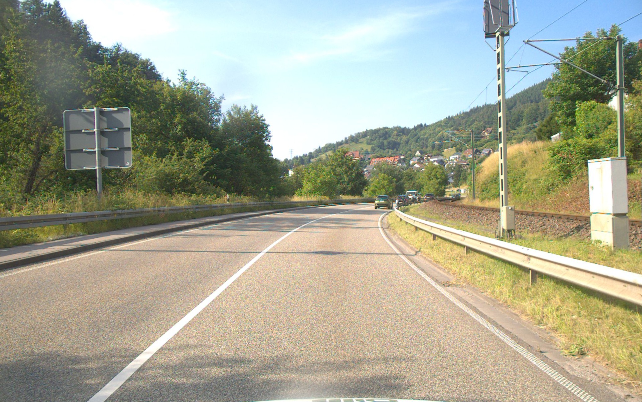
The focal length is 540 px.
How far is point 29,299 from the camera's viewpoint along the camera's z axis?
303 inches

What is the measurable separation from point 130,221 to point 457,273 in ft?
47.0

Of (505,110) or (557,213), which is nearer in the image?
(505,110)

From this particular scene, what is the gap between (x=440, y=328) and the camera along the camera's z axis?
254 inches

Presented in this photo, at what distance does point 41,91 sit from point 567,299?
26.3 meters

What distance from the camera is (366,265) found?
12352mm

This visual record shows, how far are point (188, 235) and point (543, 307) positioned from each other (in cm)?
1455

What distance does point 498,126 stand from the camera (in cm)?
1449

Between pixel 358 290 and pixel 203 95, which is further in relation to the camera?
pixel 203 95

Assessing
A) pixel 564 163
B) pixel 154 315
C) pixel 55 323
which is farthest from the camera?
pixel 564 163

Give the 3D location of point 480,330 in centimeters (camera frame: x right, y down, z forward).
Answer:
(185, 151, 647)

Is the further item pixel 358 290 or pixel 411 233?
pixel 411 233

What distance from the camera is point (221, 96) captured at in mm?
48018

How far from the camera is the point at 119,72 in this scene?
31.8m

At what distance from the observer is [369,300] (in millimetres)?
8192

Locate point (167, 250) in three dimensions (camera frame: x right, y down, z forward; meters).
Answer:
(-4.20, 1.33, 14.32)

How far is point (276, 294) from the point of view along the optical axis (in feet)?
28.3

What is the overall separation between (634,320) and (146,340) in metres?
5.05

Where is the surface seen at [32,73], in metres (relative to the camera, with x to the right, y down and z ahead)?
(-13.78, -5.54, 25.30)

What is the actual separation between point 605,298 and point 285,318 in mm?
4079

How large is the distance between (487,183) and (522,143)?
5.66m

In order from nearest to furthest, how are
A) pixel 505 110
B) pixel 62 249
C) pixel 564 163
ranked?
pixel 62 249 → pixel 505 110 → pixel 564 163

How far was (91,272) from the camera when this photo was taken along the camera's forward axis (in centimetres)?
1022
